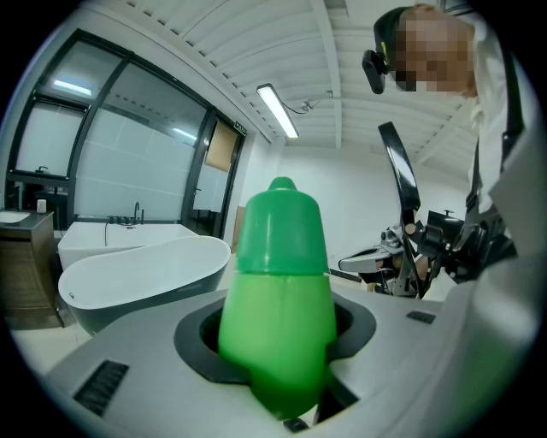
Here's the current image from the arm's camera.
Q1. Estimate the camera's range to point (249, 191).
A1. 2.651 m

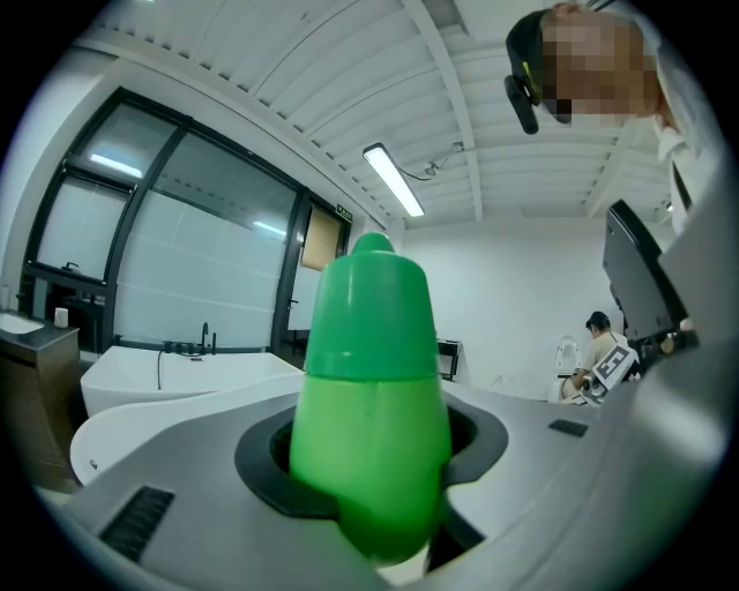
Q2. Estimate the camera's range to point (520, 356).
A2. 1.764 m

